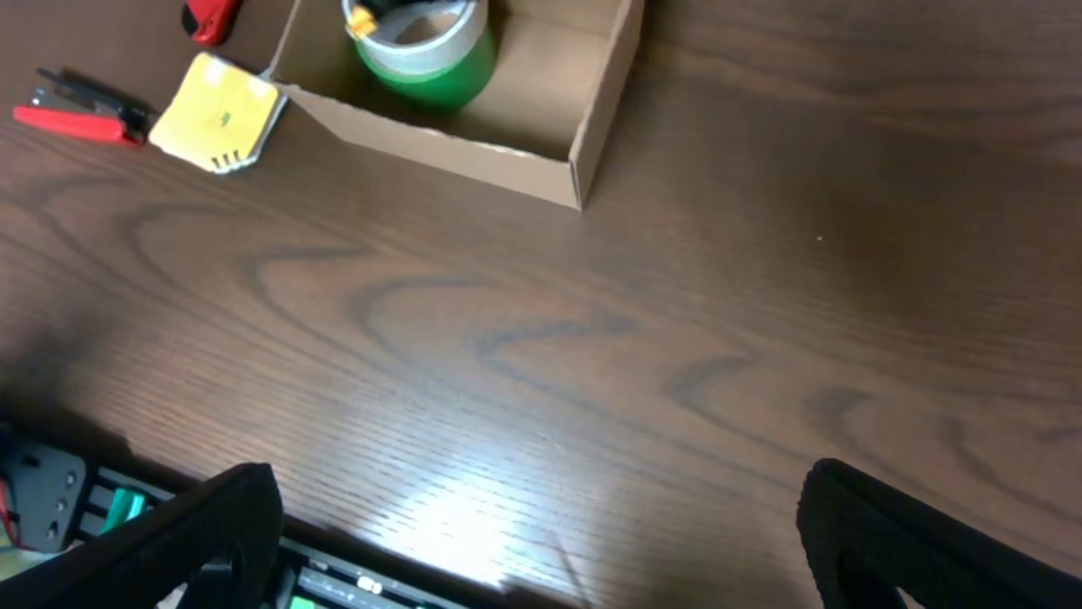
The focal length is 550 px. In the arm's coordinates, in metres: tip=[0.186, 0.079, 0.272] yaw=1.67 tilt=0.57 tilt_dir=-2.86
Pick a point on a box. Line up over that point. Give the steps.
Box: pixel (550, 137)
Going straight down, the gripper lands at: (587, 407)
Offset right in the picture ≈ -0.025 m
Offset up in the picture ≈ 0.191 m
Picture right, in the arm's axes = (cos(yaw), sin(yaw)) = (cos(1.67), sin(1.67)) = (-0.099, 0.995)
Picture up, in the arm's axes = (-sin(yaw), cos(yaw)) = (-0.995, -0.099)
Move = offset right × picture right + offset up × picture up = -0.025 × (-0.099, 0.995) + 0.191 × (-0.995, -0.099) = (-0.188, -0.044) m
Target = tip + move = (0.186, 0.079) + (-0.188, -0.044) = (-0.002, 0.035) m
Distance to move = √((-0.188)² + (-0.044)²) = 0.193 m
Lined up to begin with (within 0.02 m)? 0.193 ≥ 0.02, so no
